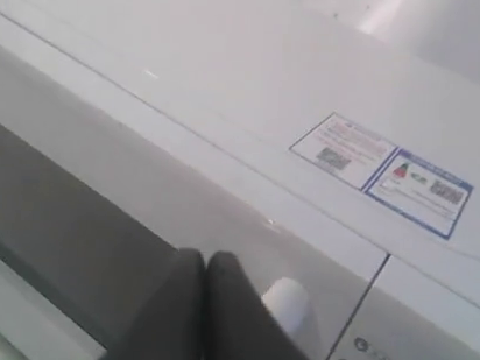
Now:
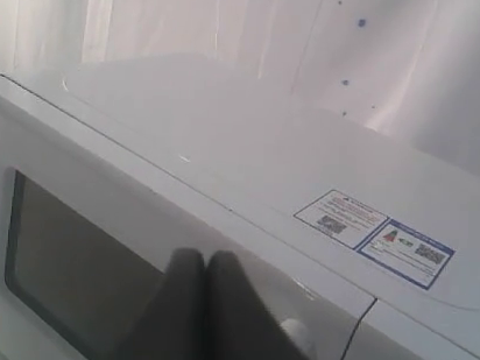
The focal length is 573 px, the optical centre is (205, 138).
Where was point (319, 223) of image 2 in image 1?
[319, 157]
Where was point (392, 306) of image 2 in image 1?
[407, 264]
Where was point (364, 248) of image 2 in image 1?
[372, 188]
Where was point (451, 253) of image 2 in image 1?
[469, 189]
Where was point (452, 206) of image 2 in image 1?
[465, 129]
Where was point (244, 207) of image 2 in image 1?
[229, 140]
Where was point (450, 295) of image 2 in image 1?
[472, 245]
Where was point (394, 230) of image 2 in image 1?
[404, 162]
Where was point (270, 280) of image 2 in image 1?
[262, 232]
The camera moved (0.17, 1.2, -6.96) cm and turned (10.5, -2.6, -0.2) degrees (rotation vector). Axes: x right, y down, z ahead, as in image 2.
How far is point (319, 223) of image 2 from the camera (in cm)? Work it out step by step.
Match in image 1: (319, 157)
Lens distortion: small
With the camera's turn undone = (319, 157) rotated by (-10.5, 2.6, 0.2) degrees = (349, 265)
Parallax in y = 265 − 223 = 42 px
Pixels from centre = 265 − 138 = 127 px
Depth = (focal length × move down − pixels from centre × move ahead) / parallax = (573 × 1.2 − 127 × (-6.96)) / 42 = (687.6 − (-883.92)) / 42 = 1571.52 / 42 = 37.4 cm
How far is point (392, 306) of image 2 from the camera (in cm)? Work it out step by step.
Match in image 1: (407, 264)
Lens distortion: small
With the camera's turn undone = (407, 264) rotated by (-10.5, 2.6, 0.2) degrees = (450, 384)
Parallax in y = 384 − 306 = 78 px
Pixels from centre = 384 − 138 = 246 px
Depth = (focal length × move down − pixels from centre × move ahead) / parallax = (573 × 1.2 − 246 × (-6.96)) / 78 = (687.6 − (-1712.16)) / 78 = 2399.76 / 78 = 30.8 cm
